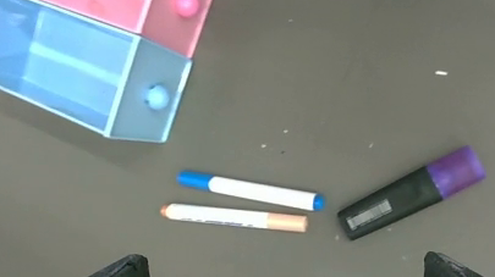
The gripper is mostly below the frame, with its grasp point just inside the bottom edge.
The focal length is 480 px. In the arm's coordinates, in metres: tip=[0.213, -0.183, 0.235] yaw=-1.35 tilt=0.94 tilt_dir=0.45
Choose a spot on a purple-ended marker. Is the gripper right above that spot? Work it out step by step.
Purple-ended marker: at (451, 173)
Where the gripper would land: (374, 238)
Offset right in the image: about 0.054 m
Offset up in the image: about 0.045 m
Image right, in the arm's axes = (cos(yaw), sin(yaw)) = (cos(-1.35), sin(-1.35)) = (0.219, -0.976)
Image up, in the arm's axes = (-sin(yaw), cos(yaw)) = (0.976, 0.219)
Move = offset right * image right + offset up * image up = 0.054 * (0.219, -0.976) + 0.045 * (0.976, 0.219) = (0.056, -0.043) m
New position = tip + move = (0.213, -0.183) + (0.056, -0.043) = (0.269, -0.226) m
Length of the move = sqrt(0.056^2 + (-0.043)^2) = 0.071 m
Lined up (within 0.02 m)? 0.071 >= 0.02, so no
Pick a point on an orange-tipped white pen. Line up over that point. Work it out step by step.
Orange-tipped white pen: at (185, 212)
Where the gripper would land: (374, 238)
Offset right in the image: about -0.153 m
Offset up in the image: about 0.020 m
Image right, in the arm's axes = (cos(yaw), sin(yaw)) = (cos(-1.35), sin(-1.35)) = (0.219, -0.976)
Image up, in the arm's axes = (-sin(yaw), cos(yaw)) = (0.976, 0.219)
Move = offset right * image right + offset up * image up = -0.153 * (0.219, -0.976) + 0.020 * (0.976, 0.219) = (-0.014, 0.154) m
New position = tip + move = (0.213, -0.183) + (-0.014, 0.154) = (0.199, -0.029) m
Length of the move = sqrt((-0.014)^2 + 0.154^2) = 0.155 m
Lined up before moving (within 0.02 m)? 0.155 >= 0.02, so no
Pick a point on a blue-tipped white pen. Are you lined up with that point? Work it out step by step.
Blue-tipped white pen: at (282, 197)
Where the gripper would land: (374, 238)
Offset right in the image: about -0.069 m
Offset up in the image: about 0.032 m
Image right, in the arm's axes = (cos(yaw), sin(yaw)) = (cos(-1.35), sin(-1.35)) = (0.219, -0.976)
Image up, in the arm's axes = (-sin(yaw), cos(yaw)) = (0.976, 0.219)
Move = offset right * image right + offset up * image up = -0.069 * (0.219, -0.976) + 0.032 * (0.976, 0.219) = (0.016, 0.074) m
New position = tip + move = (0.213, -0.183) + (0.016, 0.074) = (0.229, -0.109) m
Length of the move = sqrt(0.016^2 + 0.074^2) = 0.076 m
Lined up (within 0.02 m)? 0.076 >= 0.02, so no
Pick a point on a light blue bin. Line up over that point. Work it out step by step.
Light blue bin: at (84, 70)
Where the gripper would land: (374, 238)
Offset right in the image: about -0.252 m
Offset up in the image: about 0.149 m
Image right, in the arm's axes = (cos(yaw), sin(yaw)) = (cos(-1.35), sin(-1.35)) = (0.219, -0.976)
Image up, in the arm's axes = (-sin(yaw), cos(yaw)) = (0.976, 0.219)
Move = offset right * image right + offset up * image up = -0.252 * (0.219, -0.976) + 0.149 * (0.976, 0.219) = (0.090, 0.279) m
New position = tip + move = (0.213, -0.183) + (0.090, 0.279) = (0.303, 0.096) m
Length of the move = sqrt(0.090^2 + 0.279^2) = 0.293 m
Lined up before moving (within 0.02 m)? 0.293 >= 0.02, so no
